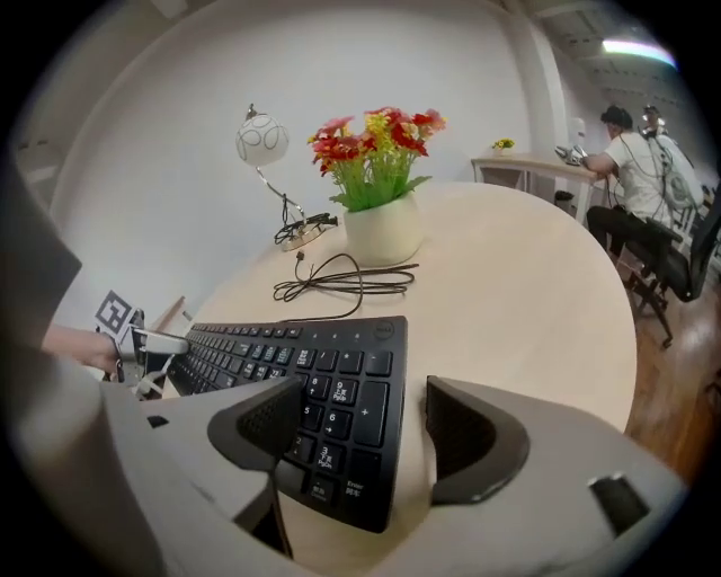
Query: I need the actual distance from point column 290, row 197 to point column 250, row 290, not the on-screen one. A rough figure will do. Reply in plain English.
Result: From point column 290, row 197 to point column 250, row 290 it is 0.93 m.
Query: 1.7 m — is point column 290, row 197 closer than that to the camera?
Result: Yes.
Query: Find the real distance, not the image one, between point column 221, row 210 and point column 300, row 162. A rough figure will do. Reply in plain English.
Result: The direct distance between point column 221, row 210 and point column 300, row 162 works out to 0.62 m.
